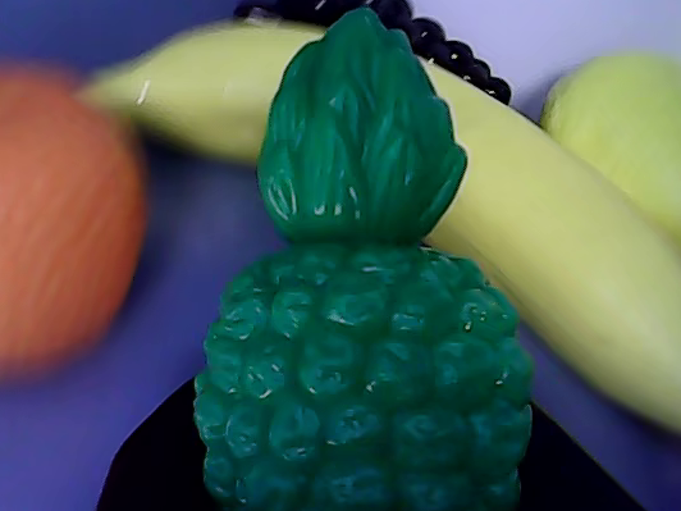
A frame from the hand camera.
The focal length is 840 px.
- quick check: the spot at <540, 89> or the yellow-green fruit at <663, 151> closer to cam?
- The yellow-green fruit at <663, 151>.
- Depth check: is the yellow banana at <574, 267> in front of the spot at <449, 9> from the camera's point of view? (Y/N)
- Y.
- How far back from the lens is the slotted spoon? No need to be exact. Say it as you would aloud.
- No slotted spoon visible.
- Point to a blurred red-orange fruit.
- <36, 217>
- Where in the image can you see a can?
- Not in the image.
